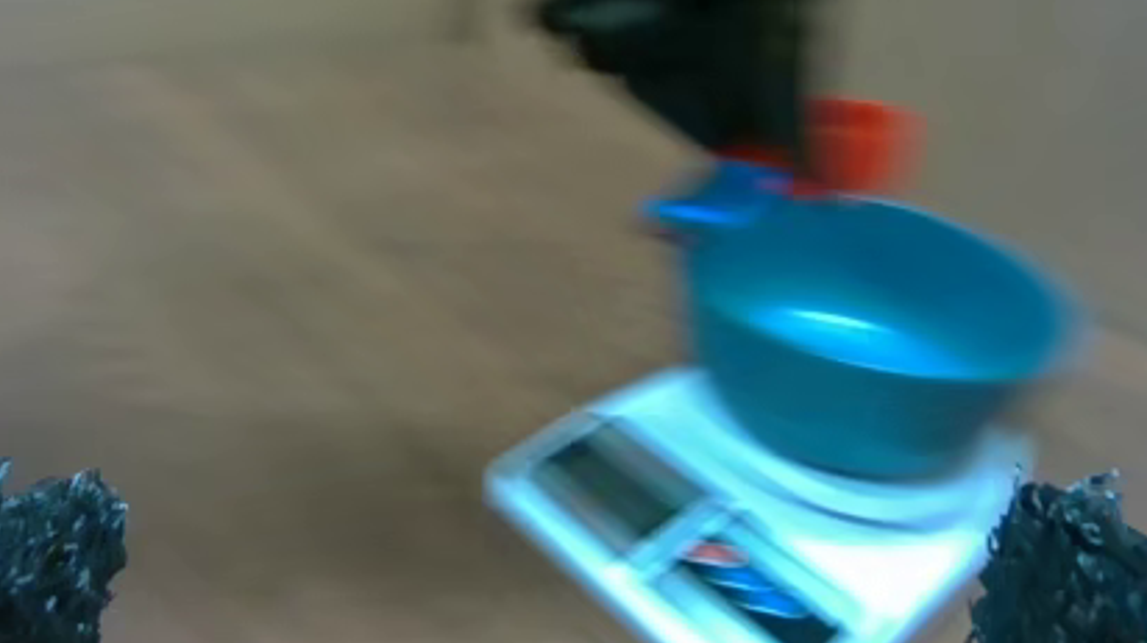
- Suppose a sheet of paper hides the photo's right half. Would most of the white scale near <778, 566> be hidden?
(a) yes (b) no
- a
- Suppose the image is cut in two down the middle and only the right piece is saved. Is the part of the white scale near <778, 566> in the saved piece?
(a) yes (b) no
- a
